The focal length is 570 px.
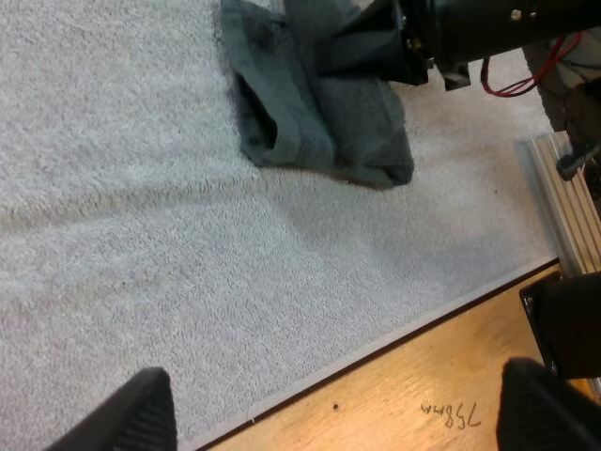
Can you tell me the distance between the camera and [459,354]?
457 mm

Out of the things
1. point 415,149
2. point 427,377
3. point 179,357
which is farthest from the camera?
point 415,149

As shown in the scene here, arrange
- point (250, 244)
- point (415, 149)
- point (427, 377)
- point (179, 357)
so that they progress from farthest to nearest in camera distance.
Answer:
point (415, 149) > point (427, 377) > point (250, 244) > point (179, 357)

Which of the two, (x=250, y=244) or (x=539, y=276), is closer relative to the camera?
(x=250, y=244)

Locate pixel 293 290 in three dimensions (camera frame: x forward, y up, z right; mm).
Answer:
(376, -36, -13)

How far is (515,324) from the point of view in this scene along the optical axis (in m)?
0.512

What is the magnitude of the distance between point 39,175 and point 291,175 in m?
0.161

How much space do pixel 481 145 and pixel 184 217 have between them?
1.062 feet

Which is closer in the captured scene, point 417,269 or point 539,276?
point 417,269

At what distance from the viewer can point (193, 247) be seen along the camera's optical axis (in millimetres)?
341

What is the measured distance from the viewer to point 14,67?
30.8 cm

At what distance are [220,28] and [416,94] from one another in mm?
192

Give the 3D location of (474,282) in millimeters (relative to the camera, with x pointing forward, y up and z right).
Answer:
(493, -40, 139)

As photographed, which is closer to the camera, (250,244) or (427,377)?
(250,244)

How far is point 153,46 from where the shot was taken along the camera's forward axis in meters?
0.361

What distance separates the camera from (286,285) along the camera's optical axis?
374 millimetres

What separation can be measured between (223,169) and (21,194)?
119mm

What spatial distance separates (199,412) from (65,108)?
183 millimetres

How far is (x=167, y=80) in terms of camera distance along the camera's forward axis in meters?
0.360

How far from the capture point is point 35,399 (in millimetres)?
273

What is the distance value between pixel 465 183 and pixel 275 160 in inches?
8.31

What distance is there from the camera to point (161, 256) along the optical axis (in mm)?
328

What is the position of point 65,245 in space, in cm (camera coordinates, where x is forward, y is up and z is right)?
(29.9, -0.5, -12.8)
